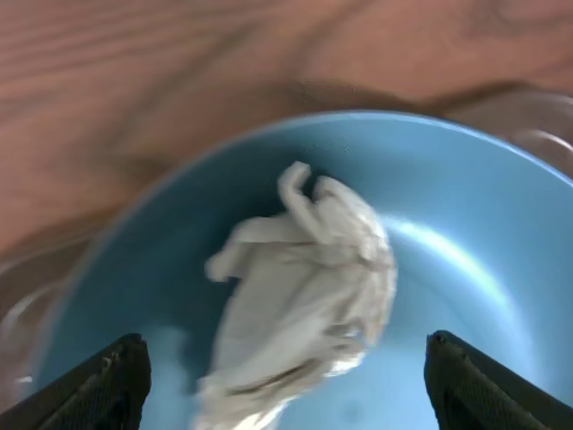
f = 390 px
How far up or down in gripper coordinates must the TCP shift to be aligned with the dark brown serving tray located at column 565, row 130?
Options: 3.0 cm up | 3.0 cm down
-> 3.0 cm up
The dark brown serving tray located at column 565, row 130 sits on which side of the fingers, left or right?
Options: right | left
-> right
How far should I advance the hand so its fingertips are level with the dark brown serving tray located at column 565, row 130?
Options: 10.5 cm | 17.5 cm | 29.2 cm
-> 10.5 cm
